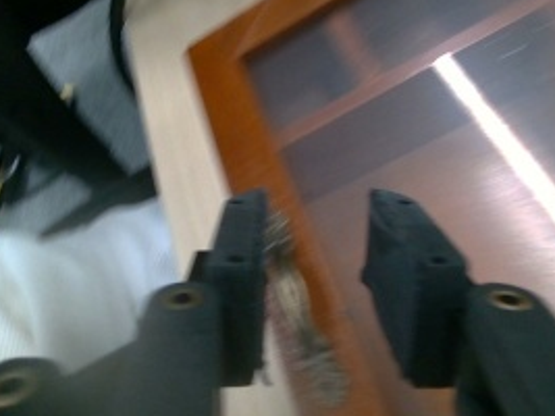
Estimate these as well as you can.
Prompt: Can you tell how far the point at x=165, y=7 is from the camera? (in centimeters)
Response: 31.2 cm

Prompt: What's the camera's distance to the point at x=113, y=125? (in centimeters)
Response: 139.0 cm

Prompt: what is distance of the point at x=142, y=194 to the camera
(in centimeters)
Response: 44.5 cm

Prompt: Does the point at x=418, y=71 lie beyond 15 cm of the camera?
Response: yes

